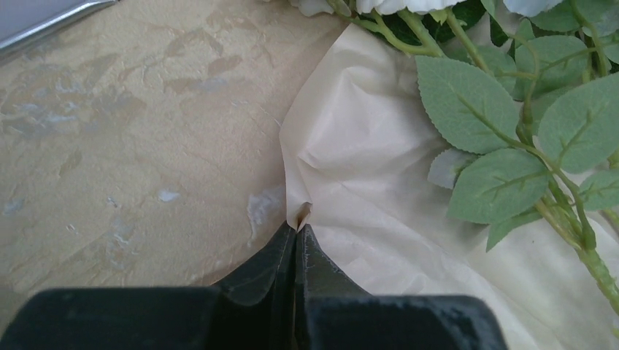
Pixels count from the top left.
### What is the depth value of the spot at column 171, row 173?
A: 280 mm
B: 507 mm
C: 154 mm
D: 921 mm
C

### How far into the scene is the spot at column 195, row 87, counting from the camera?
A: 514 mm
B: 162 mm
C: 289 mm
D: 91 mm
B

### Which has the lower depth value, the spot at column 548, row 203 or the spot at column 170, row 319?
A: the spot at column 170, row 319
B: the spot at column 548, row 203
A

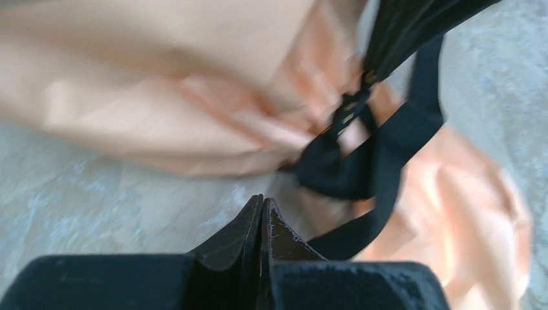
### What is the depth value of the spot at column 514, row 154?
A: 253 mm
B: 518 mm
A

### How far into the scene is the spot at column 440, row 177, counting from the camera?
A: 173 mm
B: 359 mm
A

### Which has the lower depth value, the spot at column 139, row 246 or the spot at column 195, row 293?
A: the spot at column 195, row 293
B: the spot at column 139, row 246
A

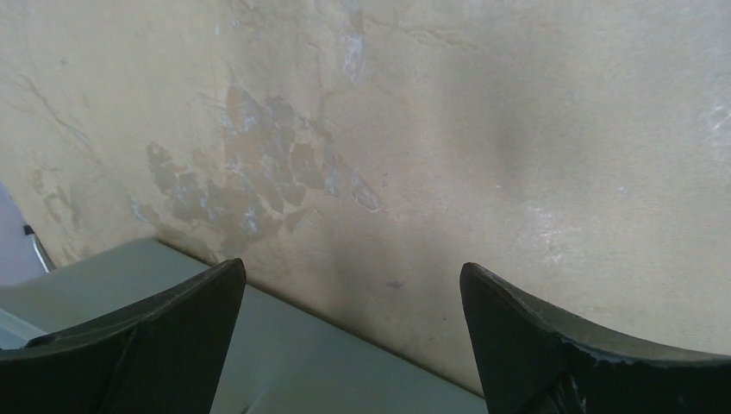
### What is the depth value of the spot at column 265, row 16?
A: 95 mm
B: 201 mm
B

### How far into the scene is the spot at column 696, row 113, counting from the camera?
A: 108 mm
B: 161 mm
B

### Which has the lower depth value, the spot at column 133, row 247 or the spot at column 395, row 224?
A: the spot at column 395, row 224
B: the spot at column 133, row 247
A

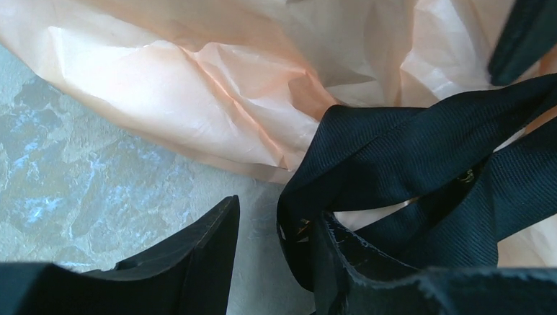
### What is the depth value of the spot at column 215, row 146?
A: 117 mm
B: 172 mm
A

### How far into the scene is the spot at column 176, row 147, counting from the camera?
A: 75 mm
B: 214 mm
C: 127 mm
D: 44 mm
C

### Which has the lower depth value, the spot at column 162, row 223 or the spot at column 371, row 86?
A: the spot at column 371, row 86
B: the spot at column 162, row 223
A

